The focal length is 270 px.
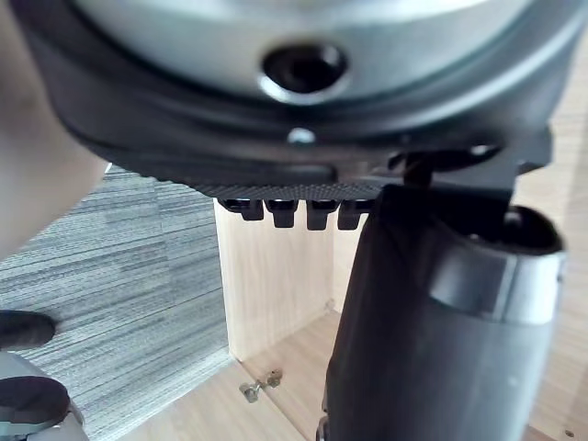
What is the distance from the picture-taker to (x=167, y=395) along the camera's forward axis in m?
0.690

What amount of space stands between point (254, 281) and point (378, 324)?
690mm

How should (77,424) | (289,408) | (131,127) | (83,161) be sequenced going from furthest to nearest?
1. (289,408)
2. (77,424)
3. (83,161)
4. (131,127)

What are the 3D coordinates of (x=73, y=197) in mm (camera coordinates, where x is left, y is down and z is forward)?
(94, -16, 112)

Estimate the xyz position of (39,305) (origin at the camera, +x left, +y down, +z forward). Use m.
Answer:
(0.475, 0.123, 0.487)

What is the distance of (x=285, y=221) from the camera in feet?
0.474

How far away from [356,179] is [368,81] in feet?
0.074

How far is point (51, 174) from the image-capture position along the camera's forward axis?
97 mm

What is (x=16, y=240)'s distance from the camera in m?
0.102

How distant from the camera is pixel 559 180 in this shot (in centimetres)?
42.2

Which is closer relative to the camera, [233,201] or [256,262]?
[233,201]

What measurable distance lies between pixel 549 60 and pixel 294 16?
41 millimetres

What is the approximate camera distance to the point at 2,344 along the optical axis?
1.445 feet

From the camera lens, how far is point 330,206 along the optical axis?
12.1 cm

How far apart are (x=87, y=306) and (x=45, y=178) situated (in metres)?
0.577

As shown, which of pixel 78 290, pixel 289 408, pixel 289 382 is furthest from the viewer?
pixel 289 382

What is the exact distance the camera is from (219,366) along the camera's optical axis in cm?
75.4

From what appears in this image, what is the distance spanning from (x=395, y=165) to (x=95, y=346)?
0.720 meters

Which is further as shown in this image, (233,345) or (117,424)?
(233,345)

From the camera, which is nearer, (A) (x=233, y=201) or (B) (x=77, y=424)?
(A) (x=233, y=201)

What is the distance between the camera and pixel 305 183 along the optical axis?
0.211 feet

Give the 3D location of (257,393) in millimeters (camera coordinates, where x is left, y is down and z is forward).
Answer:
(117, 380, 667)
